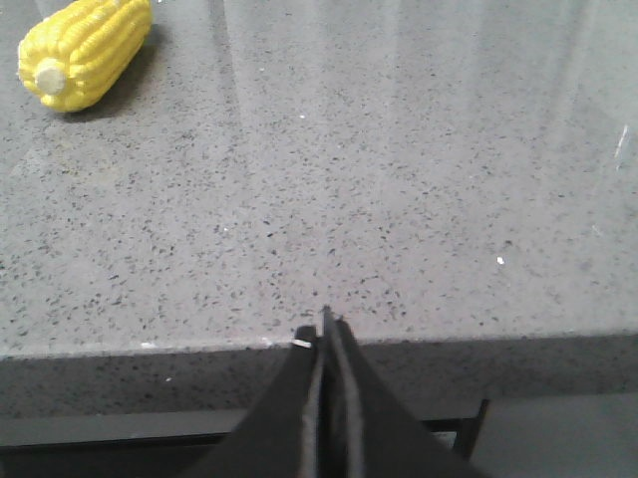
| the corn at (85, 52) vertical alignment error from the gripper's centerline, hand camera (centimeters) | up 6.6 |
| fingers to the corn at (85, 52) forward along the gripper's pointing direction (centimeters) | 19.4 |
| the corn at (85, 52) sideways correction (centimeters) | left 13.3 |
